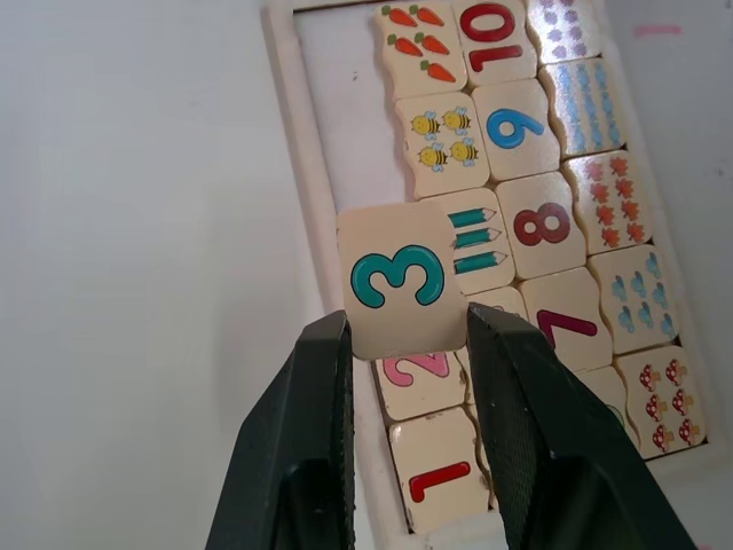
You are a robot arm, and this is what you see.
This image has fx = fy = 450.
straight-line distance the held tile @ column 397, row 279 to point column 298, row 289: 6.1 centimeters
